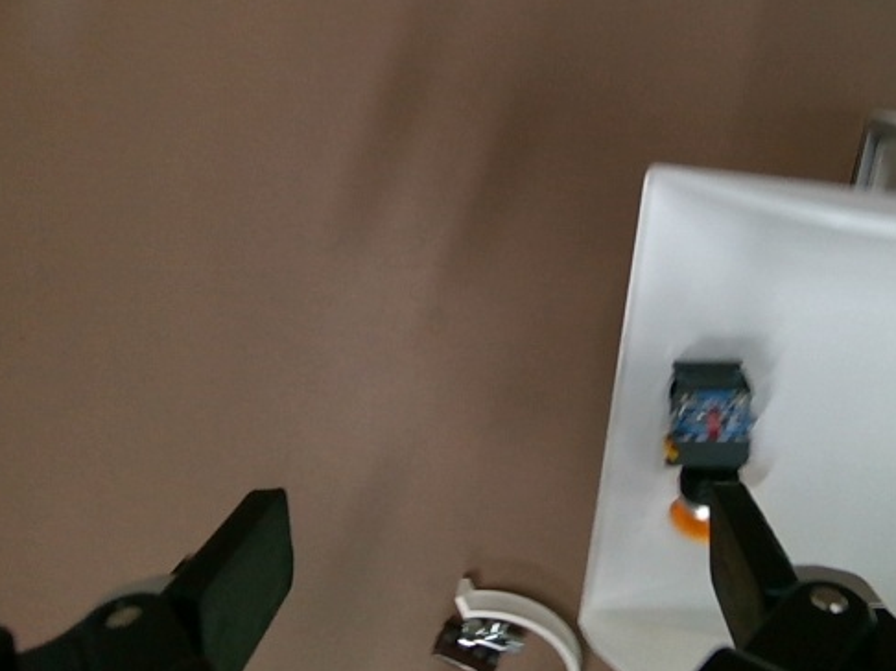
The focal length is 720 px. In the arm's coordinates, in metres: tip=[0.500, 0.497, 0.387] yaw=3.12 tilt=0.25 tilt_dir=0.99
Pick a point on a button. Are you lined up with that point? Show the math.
Button: pixel (710, 415)
Going straight down, the gripper lands at: (598, 151)
Offset right in the picture ≈ 0.064 m
Offset up in the picture ≈ -0.068 m
Picture right, in the arm's axes = (cos(yaw), sin(yaw)) = (cos(3.12), sin(3.12)) = (-1.000, 0.022)
Picture up, in the arm's axes = (-sin(yaw), cos(yaw)) = (-0.022, -1.000)
Move = offset right × picture right + offset up × picture up = 0.064 × (-1.000, 0.022) + (-0.068) × (-0.022, -1.000) = (-0.063, 0.069) m
Goal = tip + move = (0.500, 0.497) + (-0.063, 0.069) = (0.437, 0.566) m
Distance to move = √((-0.063)² + 0.069²) = 0.093 m
Lined up (within 0.02 m)? 0.093 ≥ 0.02, so no
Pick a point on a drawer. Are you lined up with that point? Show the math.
Drawer: pixel (876, 345)
Going straight down, the gripper lands at: (598, 151)
Offset right in the picture ≈ 0.137 m
Offset up in the picture ≈ -0.038 m
Picture right, in the arm's axes = (cos(yaw), sin(yaw)) = (cos(3.12), sin(3.12)) = (-1.000, 0.022)
Picture up, in the arm's axes = (-sin(yaw), cos(yaw)) = (-0.022, -1.000)
Move = offset right × picture right + offset up × picture up = 0.137 × (-1.000, 0.022) + (-0.038) × (-0.022, -1.000) = (-0.136, 0.041) m
Goal = tip + move = (0.500, 0.497) + (-0.136, 0.041) = (0.364, 0.538) m
Distance to move = √((-0.136)² + 0.041²) = 0.142 m
Lined up (within 0.02 m)? 0.142 ≥ 0.02, so no
